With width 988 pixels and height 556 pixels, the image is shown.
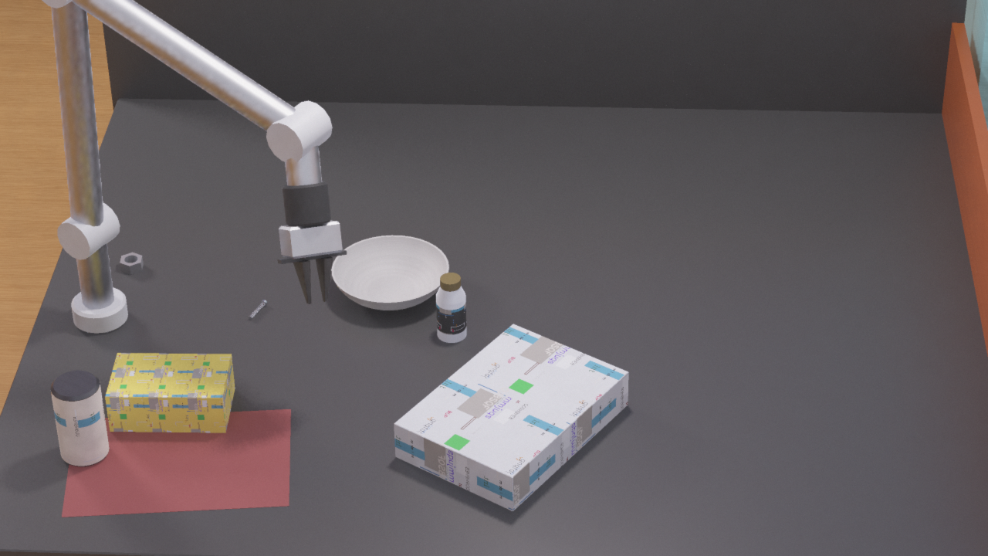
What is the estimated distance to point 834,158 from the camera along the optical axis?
12.446ft

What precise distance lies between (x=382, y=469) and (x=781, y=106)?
44.36 inches

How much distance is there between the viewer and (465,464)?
3101 mm

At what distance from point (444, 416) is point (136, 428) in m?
0.44

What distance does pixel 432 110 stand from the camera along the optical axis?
393.5 cm

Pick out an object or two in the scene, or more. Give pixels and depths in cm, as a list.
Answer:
- bowl (390, 272): 353.9 cm
- can (79, 418): 312.4 cm

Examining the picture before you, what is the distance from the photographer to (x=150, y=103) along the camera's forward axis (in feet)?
13.02

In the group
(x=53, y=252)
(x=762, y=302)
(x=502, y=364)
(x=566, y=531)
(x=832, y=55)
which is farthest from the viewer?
(x=53, y=252)

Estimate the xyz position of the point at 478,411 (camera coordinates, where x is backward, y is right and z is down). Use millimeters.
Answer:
(-3170, -22, 182)

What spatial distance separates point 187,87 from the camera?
3962 mm

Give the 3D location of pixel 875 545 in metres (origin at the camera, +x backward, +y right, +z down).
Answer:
(-3.025, 0.498, 0.349)

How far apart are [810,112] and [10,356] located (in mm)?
1622

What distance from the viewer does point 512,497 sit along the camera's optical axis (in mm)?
3076

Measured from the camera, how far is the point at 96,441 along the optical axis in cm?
315.9

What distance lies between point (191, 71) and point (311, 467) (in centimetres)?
56.1

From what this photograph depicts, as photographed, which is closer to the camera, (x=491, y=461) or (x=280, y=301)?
(x=491, y=461)

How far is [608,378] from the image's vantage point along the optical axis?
3.23 m

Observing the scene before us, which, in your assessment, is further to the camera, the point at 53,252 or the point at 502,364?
the point at 53,252
